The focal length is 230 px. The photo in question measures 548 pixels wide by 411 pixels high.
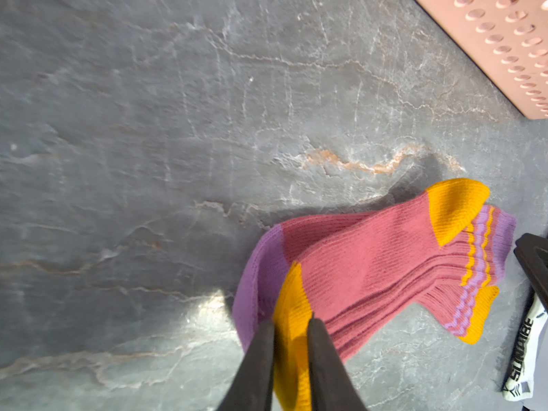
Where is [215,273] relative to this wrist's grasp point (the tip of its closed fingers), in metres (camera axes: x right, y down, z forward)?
(-0.033, -0.019, 0.018)

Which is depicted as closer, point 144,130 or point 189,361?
point 144,130

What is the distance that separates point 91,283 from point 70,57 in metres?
0.07

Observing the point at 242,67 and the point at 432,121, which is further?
the point at 432,121

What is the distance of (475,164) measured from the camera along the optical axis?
0.690ft

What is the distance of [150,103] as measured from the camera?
9.1 centimetres

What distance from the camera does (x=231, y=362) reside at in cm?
12.5

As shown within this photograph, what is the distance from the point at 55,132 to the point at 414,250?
202 mm

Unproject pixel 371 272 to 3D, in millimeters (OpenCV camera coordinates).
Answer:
(64, 41, 149)

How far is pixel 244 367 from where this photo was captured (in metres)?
0.07

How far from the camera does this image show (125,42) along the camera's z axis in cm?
8.5

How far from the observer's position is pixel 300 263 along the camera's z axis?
11.6cm

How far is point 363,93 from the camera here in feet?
0.45

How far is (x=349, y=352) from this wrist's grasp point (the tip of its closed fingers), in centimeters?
8.0

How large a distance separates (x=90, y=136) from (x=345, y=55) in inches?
4.96

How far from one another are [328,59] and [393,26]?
57 millimetres

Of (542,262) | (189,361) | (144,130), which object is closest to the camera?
(144,130)

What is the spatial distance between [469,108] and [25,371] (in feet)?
1.01

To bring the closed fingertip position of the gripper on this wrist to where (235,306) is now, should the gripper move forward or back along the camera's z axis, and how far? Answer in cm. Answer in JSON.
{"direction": "forward", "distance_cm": 2.1}

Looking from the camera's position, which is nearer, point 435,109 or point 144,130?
point 144,130

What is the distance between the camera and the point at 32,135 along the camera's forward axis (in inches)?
3.11

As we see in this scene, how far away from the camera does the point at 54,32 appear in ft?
0.25

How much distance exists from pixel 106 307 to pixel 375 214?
14.5 centimetres

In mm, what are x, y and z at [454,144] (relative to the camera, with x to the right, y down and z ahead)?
(155, -49, 189)

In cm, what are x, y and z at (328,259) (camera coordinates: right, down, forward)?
(3.1, 2.8, 12.7)

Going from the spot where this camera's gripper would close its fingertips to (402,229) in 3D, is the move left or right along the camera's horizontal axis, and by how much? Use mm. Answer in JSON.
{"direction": "right", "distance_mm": 84}

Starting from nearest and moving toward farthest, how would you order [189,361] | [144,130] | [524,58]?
[144,130]
[189,361]
[524,58]
